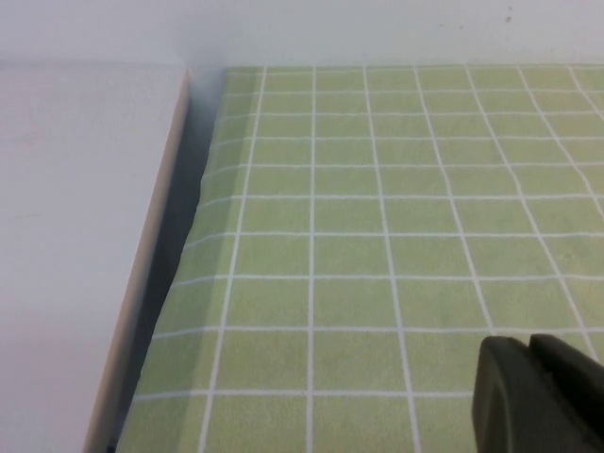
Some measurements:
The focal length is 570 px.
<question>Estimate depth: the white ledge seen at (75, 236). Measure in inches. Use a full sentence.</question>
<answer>The white ledge seen at (75, 236) is at a depth of 15.0 in.</answer>
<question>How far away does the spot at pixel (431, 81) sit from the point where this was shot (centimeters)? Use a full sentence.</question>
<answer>From where the picture was taken, the spot at pixel (431, 81) is about 53.6 cm away.</answer>
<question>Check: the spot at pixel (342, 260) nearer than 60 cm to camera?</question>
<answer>yes</answer>
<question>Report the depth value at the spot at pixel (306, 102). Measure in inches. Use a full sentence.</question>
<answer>The spot at pixel (306, 102) lies at roughly 20.2 in from the camera.</answer>
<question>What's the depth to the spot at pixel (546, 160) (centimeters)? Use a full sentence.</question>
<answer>Along the camera's viewing axis, the spot at pixel (546, 160) is 43.2 cm out.</answer>
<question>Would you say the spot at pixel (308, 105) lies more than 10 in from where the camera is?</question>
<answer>yes</answer>
